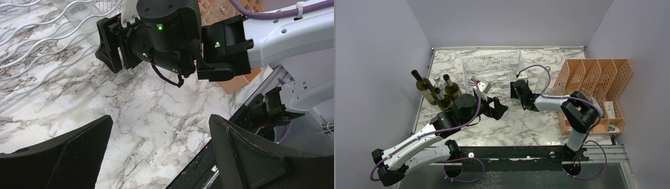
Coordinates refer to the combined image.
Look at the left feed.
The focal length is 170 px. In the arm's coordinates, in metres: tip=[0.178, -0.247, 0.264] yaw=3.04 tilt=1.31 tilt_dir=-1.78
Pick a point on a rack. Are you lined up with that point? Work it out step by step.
Rack: at (35, 43)
Where the gripper would land if lowered straight down: (121, 150)
Error right in the picture ≈ -0.209 m
Error up in the picture ≈ 0.216 m
Picture right, in the arm's axes = (cos(yaw), sin(yaw)) = (cos(3.04), sin(3.04)) = (-0.995, 0.101)
Picture up, in the arm's axes = (-sin(yaw), cos(yaw)) = (-0.101, -0.995)
Move = error right * picture right + error up * picture up = -0.209 * (-0.995, 0.101) + 0.216 * (-0.101, -0.995) = (0.186, -0.236) m
Goal = tip + move = (0.178, -0.247) + (0.186, -0.236) = (0.364, -0.483) m
Distance to move = sqrt(0.186^2 + (-0.236)^2) = 0.300 m
Lined up (within 0.02 m)? 0.300 >= 0.02, so no
